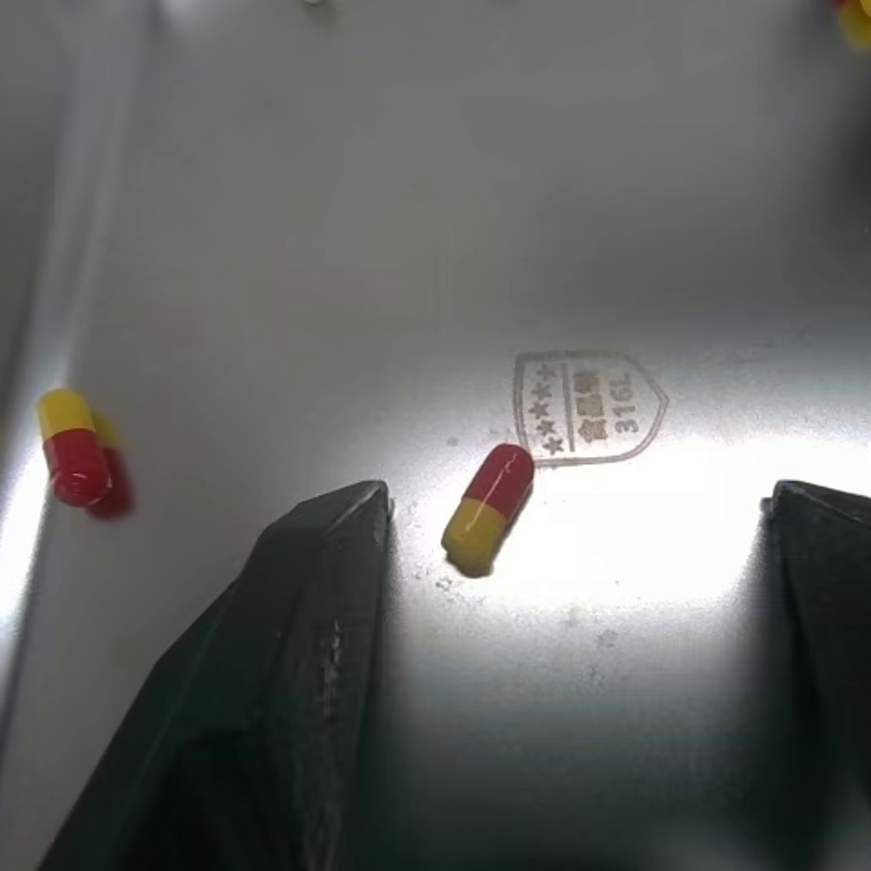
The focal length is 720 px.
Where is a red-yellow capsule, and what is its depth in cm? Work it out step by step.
Location: (489, 505)
Endpoints: (457, 569), (522, 447)
Apparent size = sqrt((522 - 457)^2 + (569 - 447)^2) = 138 px
Actual size: about 2.0 cm
Distance = focal length * actual size / apparent size = 720 * 2.0 / 138 = 10.4 cm
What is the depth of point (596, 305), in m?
0.123
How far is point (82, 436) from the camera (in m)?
0.107
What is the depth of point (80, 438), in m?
0.106
